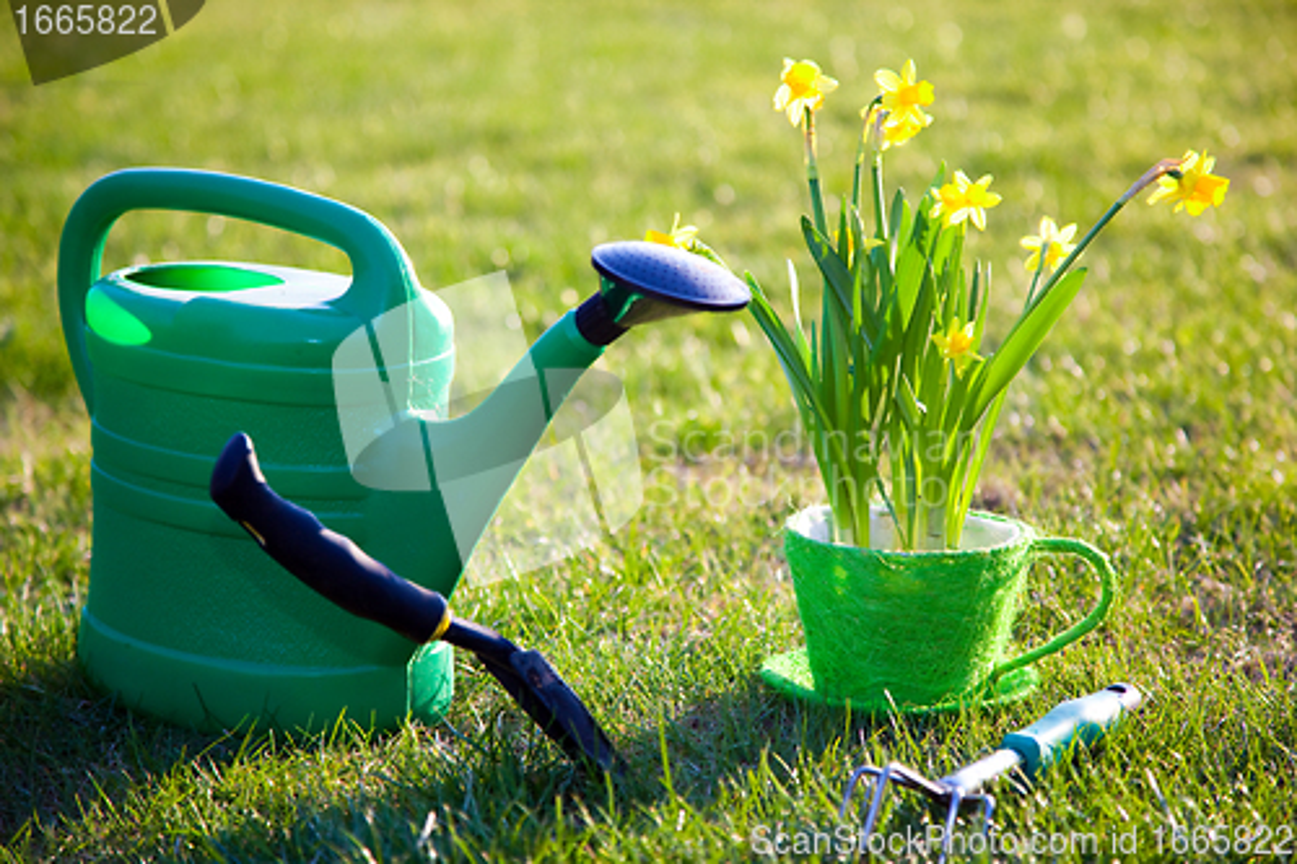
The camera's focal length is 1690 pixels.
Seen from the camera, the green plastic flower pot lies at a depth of 1.21 m.
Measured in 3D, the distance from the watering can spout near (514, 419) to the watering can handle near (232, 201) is 0.26 m.
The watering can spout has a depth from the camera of 1.19 m.
